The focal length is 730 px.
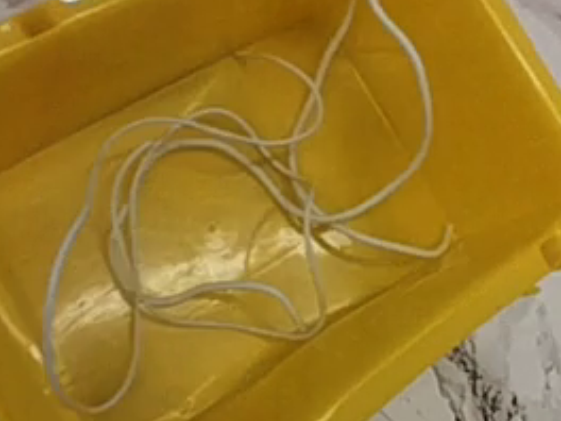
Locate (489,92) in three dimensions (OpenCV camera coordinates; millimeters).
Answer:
(63, -36, 213)

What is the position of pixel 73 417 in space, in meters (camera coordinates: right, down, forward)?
(-0.051, 0.051, 0.172)

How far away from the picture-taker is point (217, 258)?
0.774 feet

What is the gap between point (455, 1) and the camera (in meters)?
0.21

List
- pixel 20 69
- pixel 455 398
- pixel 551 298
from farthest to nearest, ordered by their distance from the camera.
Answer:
1. pixel 551 298
2. pixel 455 398
3. pixel 20 69

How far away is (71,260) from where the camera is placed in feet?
0.72

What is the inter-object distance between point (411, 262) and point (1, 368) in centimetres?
14.4

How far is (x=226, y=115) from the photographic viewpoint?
0.25 m

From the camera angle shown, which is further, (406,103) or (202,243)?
(406,103)

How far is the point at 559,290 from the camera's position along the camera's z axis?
0.28m

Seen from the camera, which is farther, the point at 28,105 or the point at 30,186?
the point at 30,186

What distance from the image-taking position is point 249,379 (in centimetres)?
22.9

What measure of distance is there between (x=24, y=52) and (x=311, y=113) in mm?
123

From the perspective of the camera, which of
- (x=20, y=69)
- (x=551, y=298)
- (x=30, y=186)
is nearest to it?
(x=20, y=69)

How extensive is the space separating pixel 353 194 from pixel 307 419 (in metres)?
0.11

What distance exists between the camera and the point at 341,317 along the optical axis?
24.2 centimetres

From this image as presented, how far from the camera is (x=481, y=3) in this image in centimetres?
20.0

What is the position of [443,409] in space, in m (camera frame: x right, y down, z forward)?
(0.059, 0.071, 0.253)

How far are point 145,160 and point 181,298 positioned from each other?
4.6 cm

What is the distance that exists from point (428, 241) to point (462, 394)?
0.188 feet

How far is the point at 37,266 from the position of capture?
0.22 m

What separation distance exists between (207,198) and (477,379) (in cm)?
11.9

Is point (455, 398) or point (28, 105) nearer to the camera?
point (28, 105)
